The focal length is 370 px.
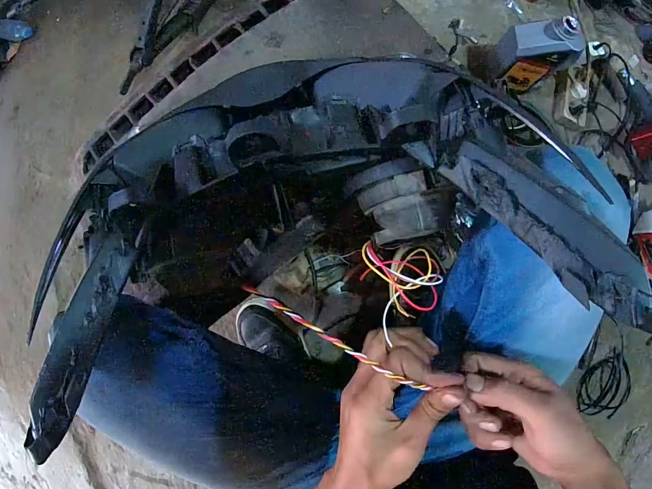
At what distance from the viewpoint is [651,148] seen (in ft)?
1.96

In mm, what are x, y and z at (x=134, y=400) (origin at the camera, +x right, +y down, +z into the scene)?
(-165, 128, 266)

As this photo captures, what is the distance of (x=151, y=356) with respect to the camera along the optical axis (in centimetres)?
28.3

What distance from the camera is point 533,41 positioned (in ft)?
1.48

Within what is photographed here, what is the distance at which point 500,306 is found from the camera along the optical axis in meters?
0.27

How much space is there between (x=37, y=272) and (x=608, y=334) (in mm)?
1315

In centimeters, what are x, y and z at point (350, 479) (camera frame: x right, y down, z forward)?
(1.8, 18.1, 24.7)

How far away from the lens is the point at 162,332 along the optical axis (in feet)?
0.97

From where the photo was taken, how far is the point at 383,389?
0.799ft

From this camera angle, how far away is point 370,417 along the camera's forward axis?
0.779 ft

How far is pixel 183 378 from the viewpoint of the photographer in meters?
0.29

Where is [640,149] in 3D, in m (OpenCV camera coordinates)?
(0.687, -0.235, 0.588)

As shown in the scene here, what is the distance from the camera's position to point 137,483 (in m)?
0.72
